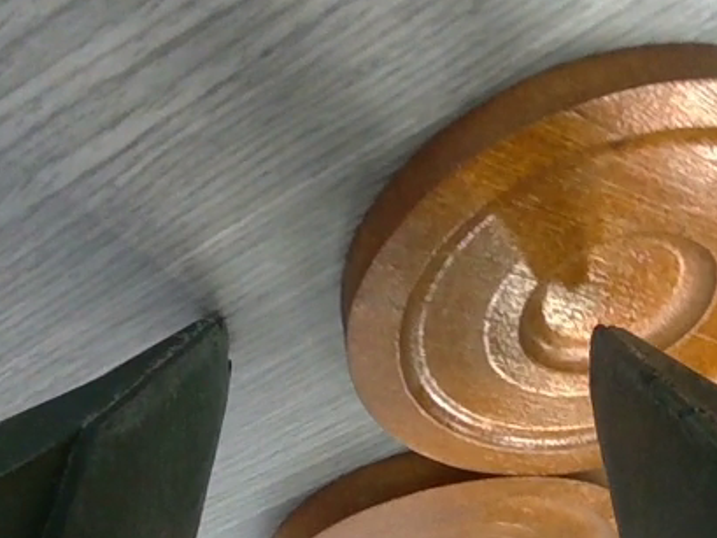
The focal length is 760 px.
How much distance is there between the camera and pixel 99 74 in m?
0.11

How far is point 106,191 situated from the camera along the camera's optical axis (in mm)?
127

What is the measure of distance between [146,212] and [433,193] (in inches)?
1.93

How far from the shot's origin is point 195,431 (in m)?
0.13

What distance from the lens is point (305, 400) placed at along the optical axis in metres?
0.17

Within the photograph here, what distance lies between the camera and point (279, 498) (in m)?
0.20

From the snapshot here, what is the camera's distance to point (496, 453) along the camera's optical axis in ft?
0.57

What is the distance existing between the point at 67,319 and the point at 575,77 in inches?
3.99

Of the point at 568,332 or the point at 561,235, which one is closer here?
the point at 561,235

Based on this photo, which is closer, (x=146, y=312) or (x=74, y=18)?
(x=74, y=18)

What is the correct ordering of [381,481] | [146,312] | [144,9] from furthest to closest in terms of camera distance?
1. [381,481]
2. [146,312]
3. [144,9]

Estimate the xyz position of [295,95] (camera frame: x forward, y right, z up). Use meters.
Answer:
(0.118, -0.010, 0.027)

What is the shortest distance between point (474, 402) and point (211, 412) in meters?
0.06

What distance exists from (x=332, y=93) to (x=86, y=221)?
0.156 feet

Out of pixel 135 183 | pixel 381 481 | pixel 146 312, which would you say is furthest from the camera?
pixel 381 481

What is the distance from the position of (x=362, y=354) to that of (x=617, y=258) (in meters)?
0.05

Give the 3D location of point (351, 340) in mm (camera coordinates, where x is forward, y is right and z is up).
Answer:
(142, -1, -13)

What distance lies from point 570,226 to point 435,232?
25 millimetres

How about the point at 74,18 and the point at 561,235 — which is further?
the point at 561,235

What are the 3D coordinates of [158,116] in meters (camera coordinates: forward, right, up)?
(0.118, -0.030, 0.023)

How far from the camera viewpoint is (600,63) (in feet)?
0.38

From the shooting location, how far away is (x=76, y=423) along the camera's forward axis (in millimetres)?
96

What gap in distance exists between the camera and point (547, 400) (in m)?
0.17
